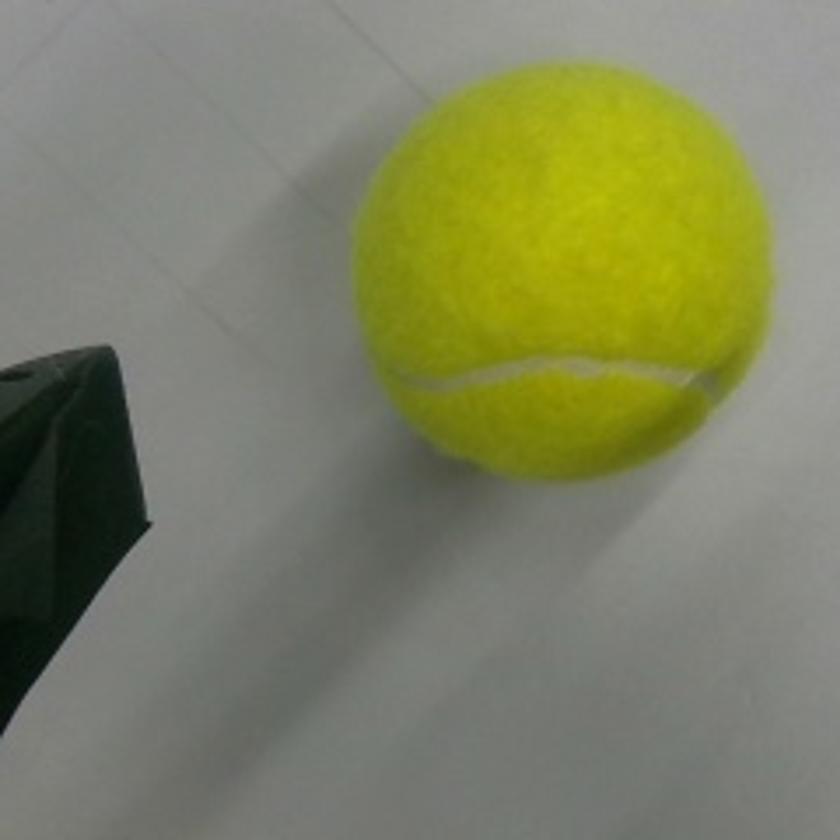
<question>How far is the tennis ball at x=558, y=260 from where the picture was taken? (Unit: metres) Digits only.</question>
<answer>0.096</answer>
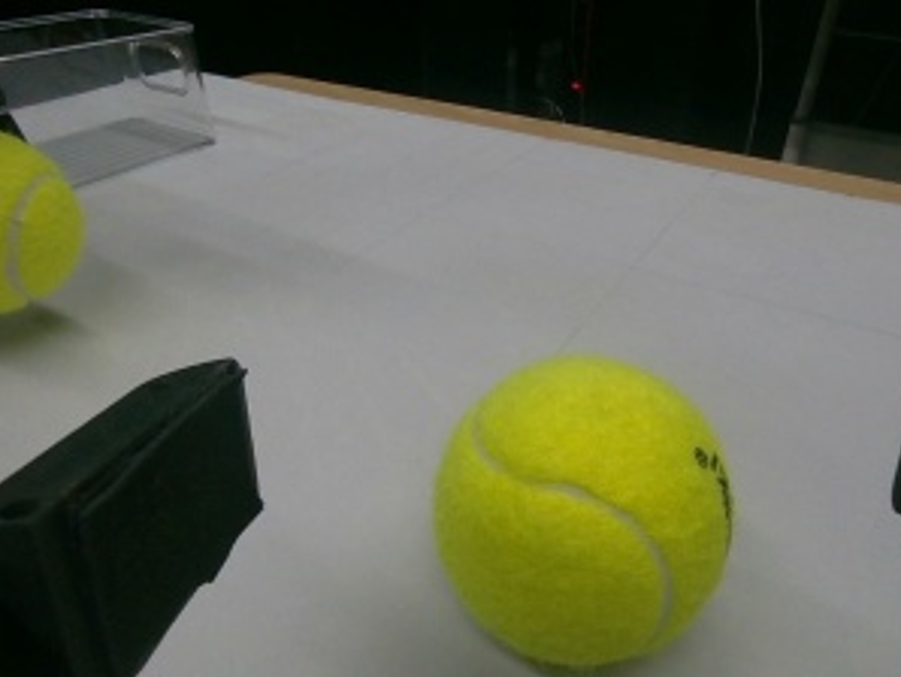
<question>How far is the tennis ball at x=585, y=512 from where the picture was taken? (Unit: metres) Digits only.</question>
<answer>0.117</answer>
